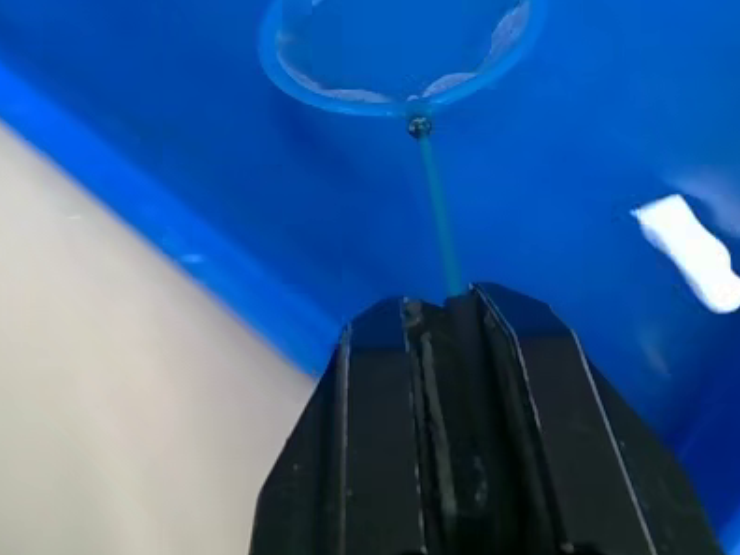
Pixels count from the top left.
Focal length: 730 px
Point column 668, row 256 — depth (cm)? Just the number.
16.5

Determine whether point column 507, row 19 is positioned at a distance of less than 32 centimetres from the camera.
Yes

Less than 3.7 centimetres between the lens and point column 425, row 410?
No

Give the depth of point column 391, row 466 relative to the camera. [cm] Just the number.
5.9

What distance separates point column 576, row 425 from the camera (cm)? Just the number.
6.2

Could you estimate how far point column 671, row 189 is from the camera (cm)? Just the number.
16.8

